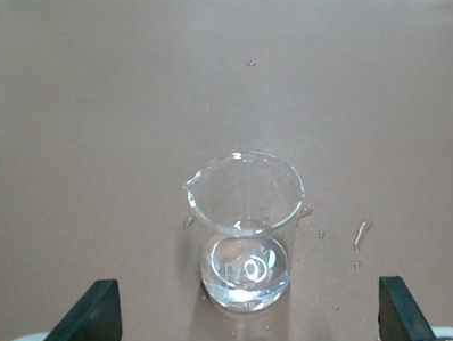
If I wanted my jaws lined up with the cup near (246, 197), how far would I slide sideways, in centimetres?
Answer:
Left by 0.9 centimeters.
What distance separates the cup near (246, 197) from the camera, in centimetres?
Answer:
~26.5 centimeters.
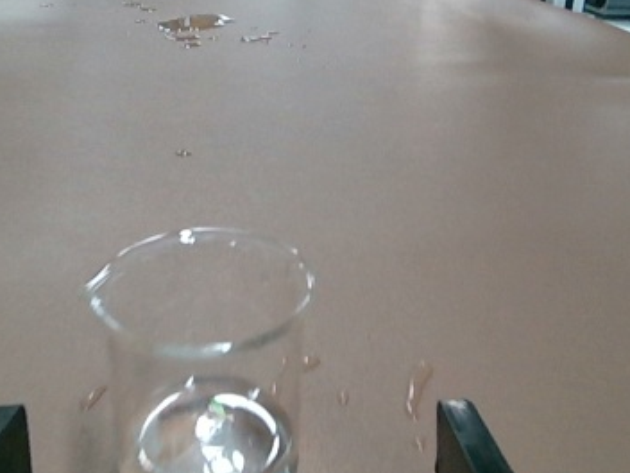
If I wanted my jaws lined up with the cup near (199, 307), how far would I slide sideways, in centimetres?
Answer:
Left by 1.8 centimeters.
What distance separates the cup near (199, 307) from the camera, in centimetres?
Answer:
~24.8 centimeters.
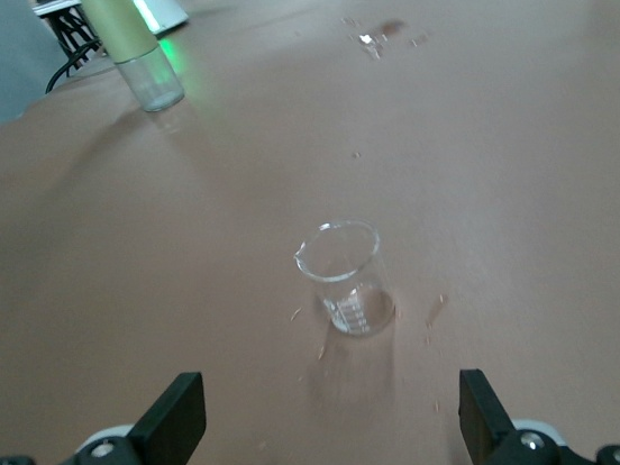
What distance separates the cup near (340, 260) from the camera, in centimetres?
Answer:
~33.2 centimeters.
